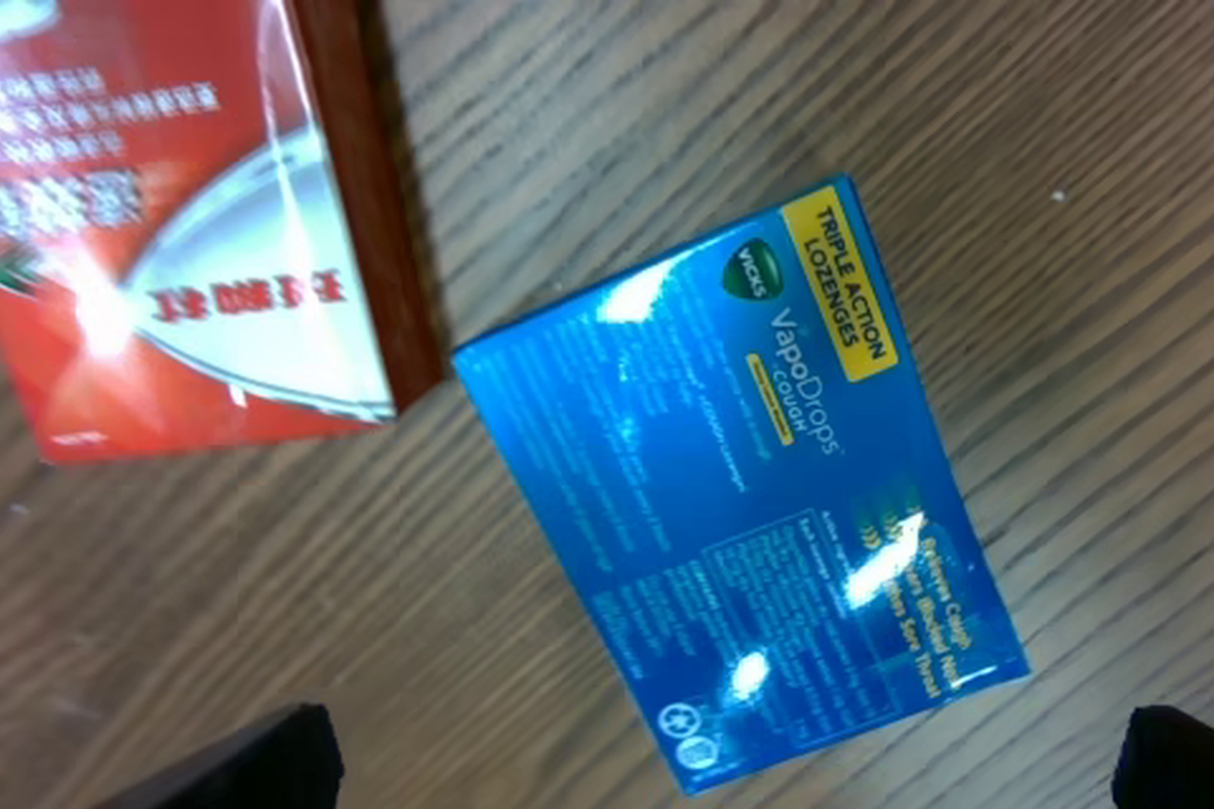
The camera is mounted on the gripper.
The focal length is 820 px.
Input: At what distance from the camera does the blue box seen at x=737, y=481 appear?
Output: 16.1 cm
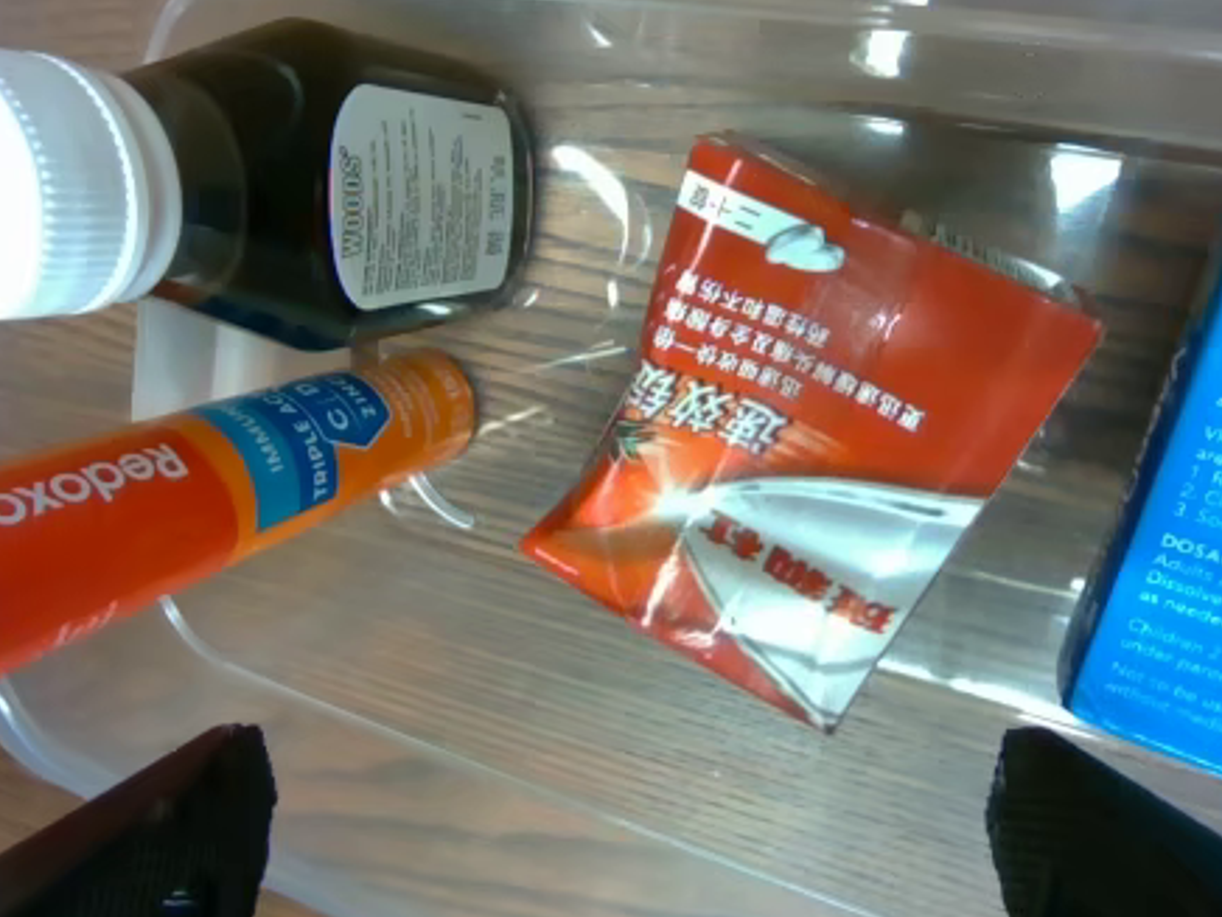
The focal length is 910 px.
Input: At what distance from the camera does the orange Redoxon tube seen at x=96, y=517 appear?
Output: 12.1 cm
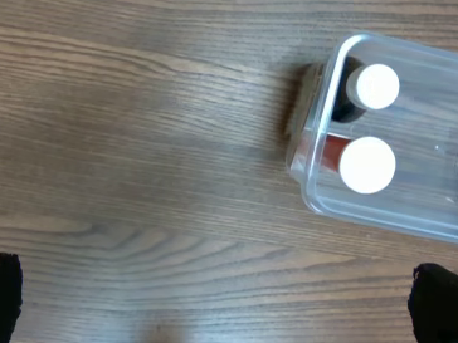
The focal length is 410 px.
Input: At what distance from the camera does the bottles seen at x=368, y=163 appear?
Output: 24.6 cm
